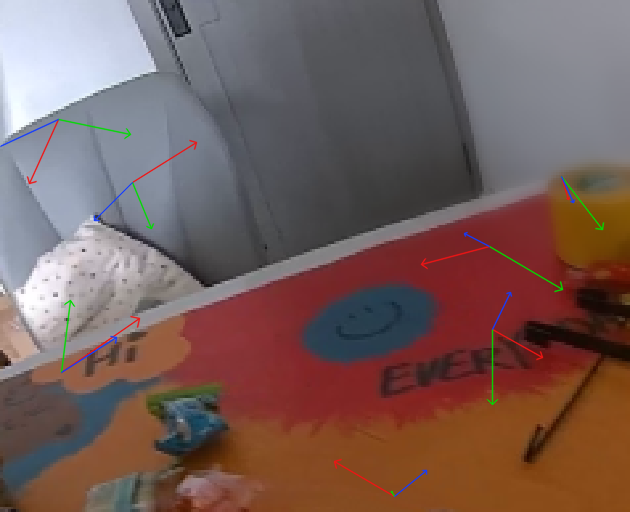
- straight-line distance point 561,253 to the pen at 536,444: 18 centimeters
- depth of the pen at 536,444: 29 centimeters
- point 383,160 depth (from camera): 204 centimeters
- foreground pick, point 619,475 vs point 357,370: Point 619,475
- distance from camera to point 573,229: 41 centimeters
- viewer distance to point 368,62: 190 centimeters
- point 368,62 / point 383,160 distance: 33 centimeters
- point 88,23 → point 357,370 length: 171 centimeters
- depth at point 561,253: 43 centimeters
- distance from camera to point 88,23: 173 centimeters
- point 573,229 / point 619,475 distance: 19 centimeters
